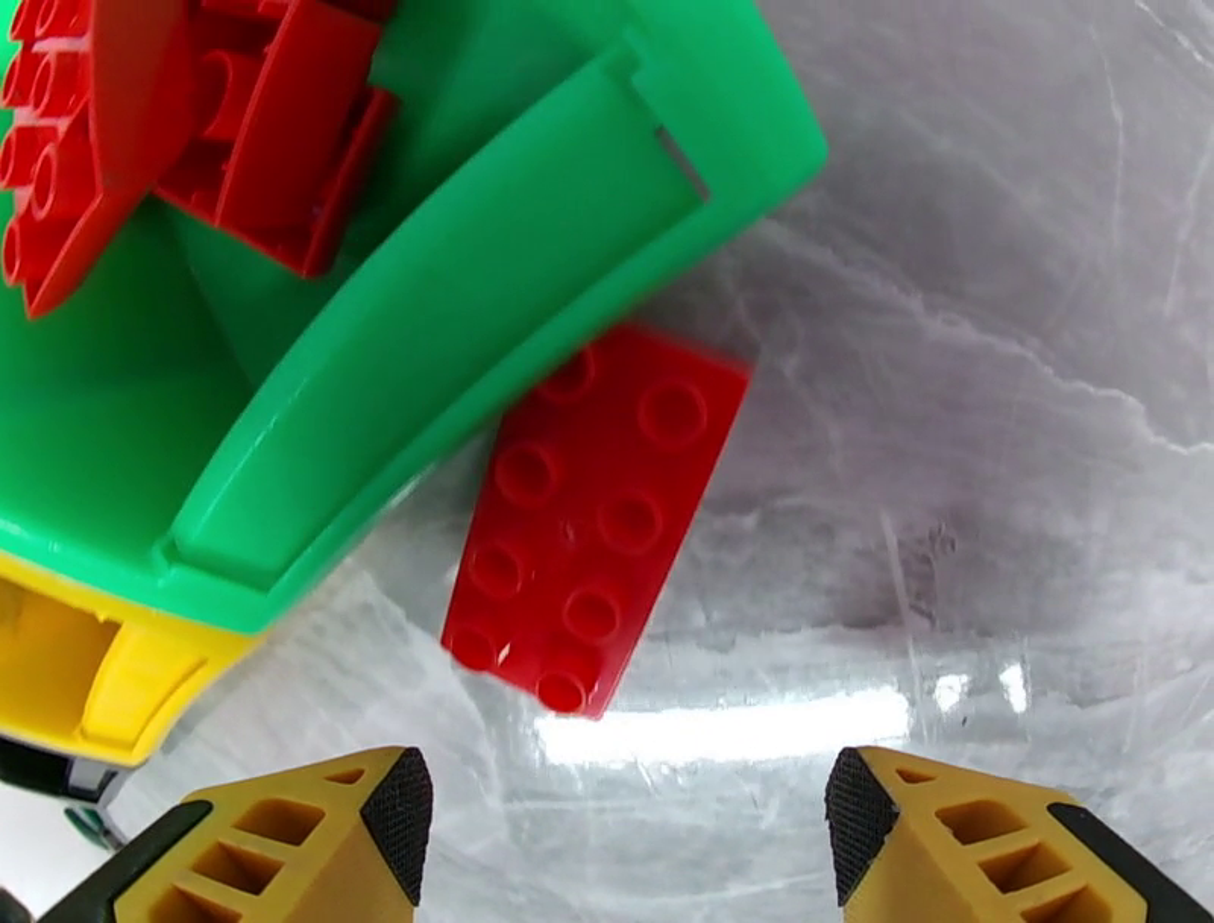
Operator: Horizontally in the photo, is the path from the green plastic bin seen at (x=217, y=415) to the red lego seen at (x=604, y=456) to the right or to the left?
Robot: right
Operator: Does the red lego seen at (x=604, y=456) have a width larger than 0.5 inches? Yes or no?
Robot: yes
